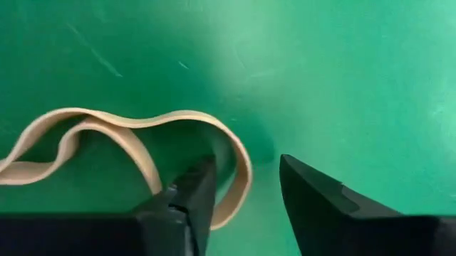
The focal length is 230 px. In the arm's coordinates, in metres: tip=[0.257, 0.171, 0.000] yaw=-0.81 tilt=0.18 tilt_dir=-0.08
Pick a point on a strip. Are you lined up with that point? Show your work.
Strip: pixel (19, 173)
Where the gripper would land: (250, 166)
Gap right in the picture: about -0.093 m
Gap up in the picture: about 0.005 m (as if seen from straight overhead; perspective puts the point's pixel below the landing spot)
Picture right, in the arm's axes = (cos(yaw), sin(yaw)) = (cos(-0.81), sin(-0.81)) = (0.689, -0.724)
Picture up, in the arm's axes = (-sin(yaw), cos(yaw)) = (0.724, 0.689)
Move = gap right * picture right + gap up * picture up = -0.093 * (0.689, -0.724) + 0.005 * (0.724, 0.689) = (-0.060, 0.071) m
Goal = tip + move = (0.257, 0.171) + (-0.060, 0.071) = (0.197, 0.242) m
Length of the move = sqrt((-0.060)^2 + 0.071^2) = 0.093 m
Lined up (within 0.02 m)? 0.093 >= 0.02, so no
